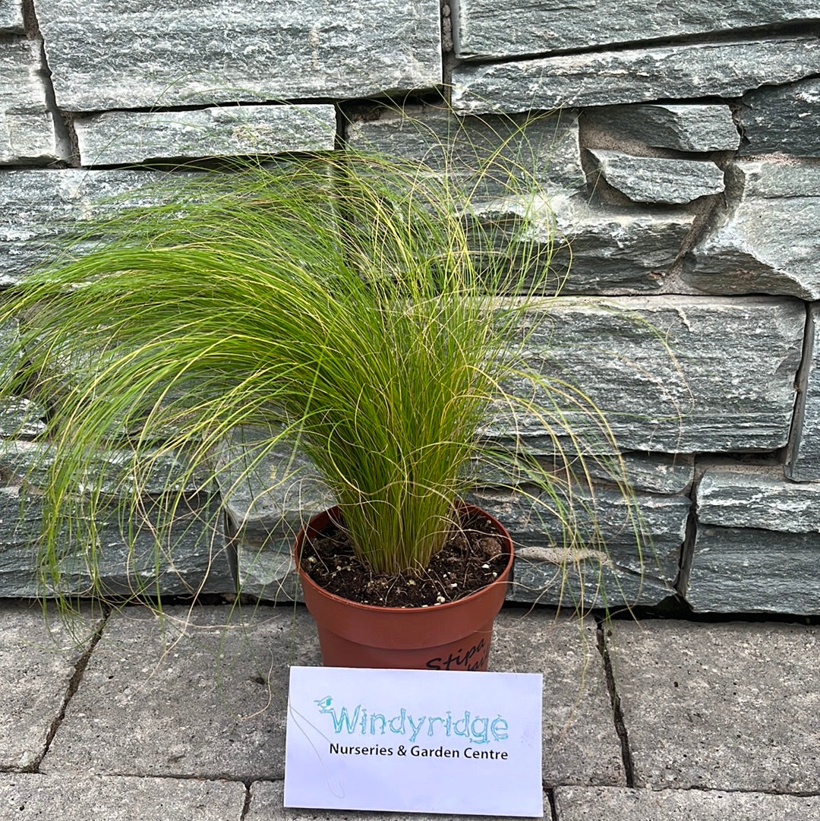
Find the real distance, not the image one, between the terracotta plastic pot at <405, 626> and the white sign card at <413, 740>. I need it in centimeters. 6.8 centimeters
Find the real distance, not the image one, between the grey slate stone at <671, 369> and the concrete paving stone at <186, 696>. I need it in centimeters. 37.8 centimeters
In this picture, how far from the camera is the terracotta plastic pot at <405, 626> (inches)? 30.1 inches
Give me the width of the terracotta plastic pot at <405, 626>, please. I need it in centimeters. 10.4 centimeters
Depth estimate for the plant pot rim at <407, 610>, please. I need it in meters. 0.757 meters
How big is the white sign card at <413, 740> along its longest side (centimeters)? 14.5 centimeters
